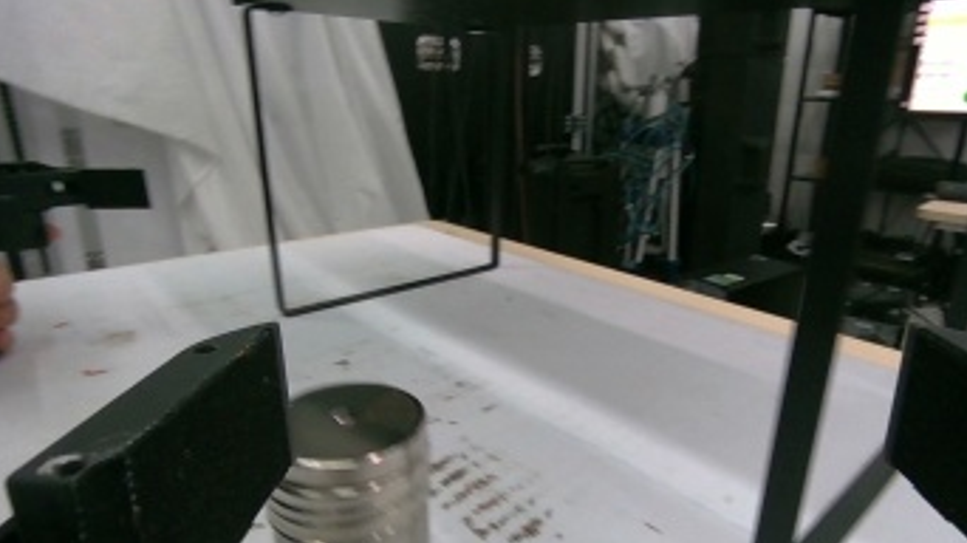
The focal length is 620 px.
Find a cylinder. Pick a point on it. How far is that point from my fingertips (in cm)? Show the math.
Where the fingertips would meet: at (579, 343), depth ≈ 11.2 cm
Cylinder: at (354, 516), depth ≈ 14.0 cm
Forward = object depth − fingertip depth = 14.0 − 11.2 = 2.8 cm
Right of the fingertips ≈ -4.9 cm
Down from the fingertips ≈ 4.1 cm
Total distance = √(forward² + right² + down²) = √(2.8² + (-4.9)² + 4.1²) = 7.0 cm
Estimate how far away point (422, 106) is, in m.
2.12
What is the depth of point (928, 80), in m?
1.39
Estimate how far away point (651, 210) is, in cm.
241.0
